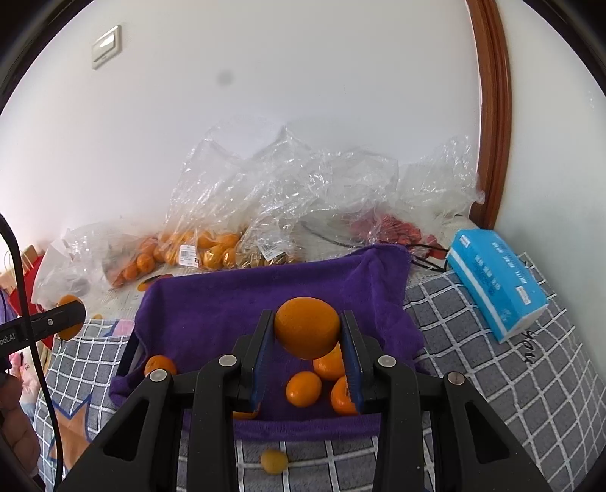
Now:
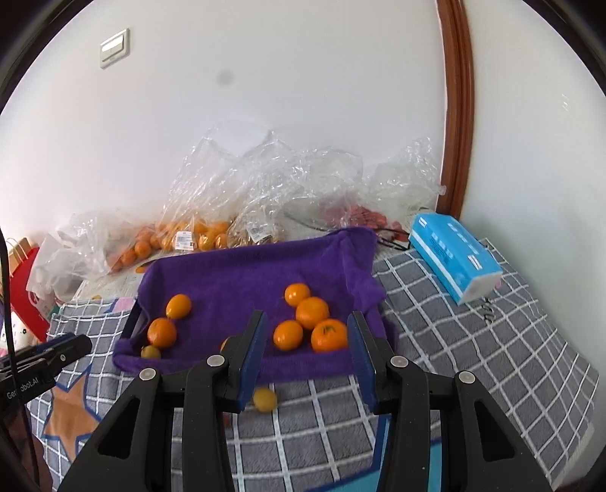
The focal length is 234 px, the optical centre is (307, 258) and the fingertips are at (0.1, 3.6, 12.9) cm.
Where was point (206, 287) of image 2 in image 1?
[211, 315]
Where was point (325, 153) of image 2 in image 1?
[351, 155]
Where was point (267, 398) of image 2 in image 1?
[277, 460]
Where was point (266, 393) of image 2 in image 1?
[276, 456]
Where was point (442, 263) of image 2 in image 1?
[486, 292]
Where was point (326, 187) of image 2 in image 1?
[352, 199]
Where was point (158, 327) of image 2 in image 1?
[155, 363]
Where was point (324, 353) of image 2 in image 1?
[346, 417]
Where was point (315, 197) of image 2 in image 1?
[338, 210]
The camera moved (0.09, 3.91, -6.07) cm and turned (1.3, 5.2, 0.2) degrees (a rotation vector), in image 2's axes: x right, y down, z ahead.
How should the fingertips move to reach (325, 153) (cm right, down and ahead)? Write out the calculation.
Match in image 1: (351, 155)
Lens distortion: too large to triangulate
Depth by eye: about 27.9 cm
Right of the camera: about 2.4 cm
Down from the camera: about -13.4 cm
Offset = (right, down, depth) - fingertips = (2.4, -13.4, 27.9) - (0.1, 3.6, 12.9) = (2.3, -17.0, 15.0) cm
Would closing now pinch that exact spot? no
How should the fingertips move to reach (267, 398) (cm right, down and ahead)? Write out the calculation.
Match in image 1: (277, 460)
Lens distortion: too large to triangulate
Depth by eye: about 19.2 cm
Right of the camera: about -3.8 cm
Down from the camera: about 13.4 cm
Offset = (right, down, depth) - fingertips = (-3.8, 13.4, 19.2) - (0.1, 3.6, 12.9) = (-3.9, 9.8, 6.3) cm
Would closing now pinch that exact spot? no
